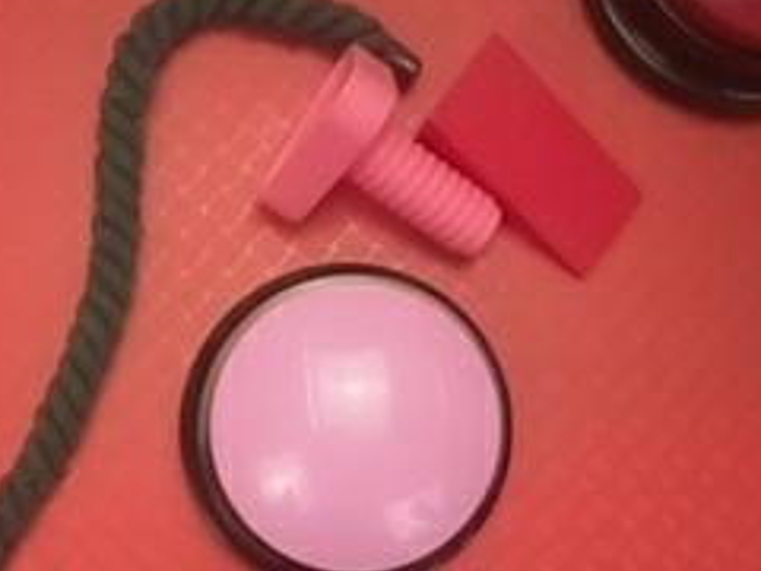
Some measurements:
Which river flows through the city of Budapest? The Danube flows through Budapest.
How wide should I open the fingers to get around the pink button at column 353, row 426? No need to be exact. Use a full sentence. The span of the pink button at column 353, row 426 from edge to edge is 8 centimetres.
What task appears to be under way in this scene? No specific task is evident, as the objects are simply resting on the surface.
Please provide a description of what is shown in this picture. A pink bolt-shaped piece, a red block, a dark twisted rope and a glossy pink dome with a black rim lie on a reddish surface, with part of another dark-rimmed round object in the upper right corner.
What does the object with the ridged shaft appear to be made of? Pink plastic
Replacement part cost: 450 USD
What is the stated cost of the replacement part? 450 USD
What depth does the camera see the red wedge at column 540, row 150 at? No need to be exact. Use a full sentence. In this image, the depth of the red wedge at column 540, row 150 is roughly 28 centimetres.
